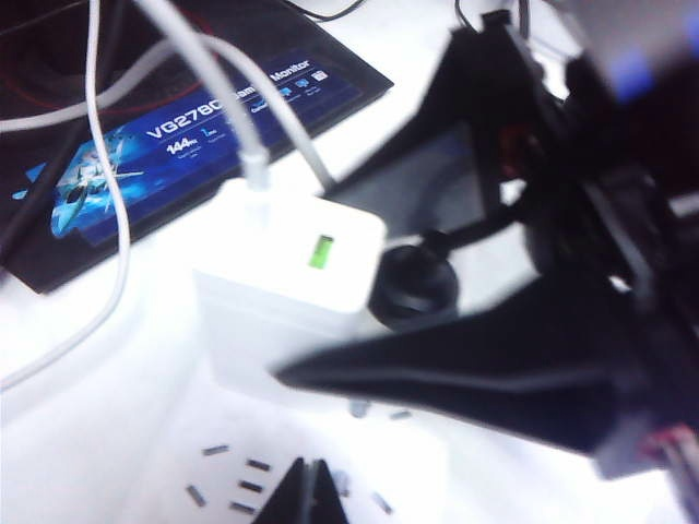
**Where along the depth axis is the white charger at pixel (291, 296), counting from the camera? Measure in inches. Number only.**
4.6

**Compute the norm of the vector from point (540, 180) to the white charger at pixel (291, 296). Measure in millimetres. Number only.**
80

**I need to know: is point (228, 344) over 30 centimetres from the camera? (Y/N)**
N.

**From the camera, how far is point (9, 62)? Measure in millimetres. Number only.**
278

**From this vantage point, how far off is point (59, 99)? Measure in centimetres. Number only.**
26.7

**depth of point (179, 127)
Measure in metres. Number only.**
0.268

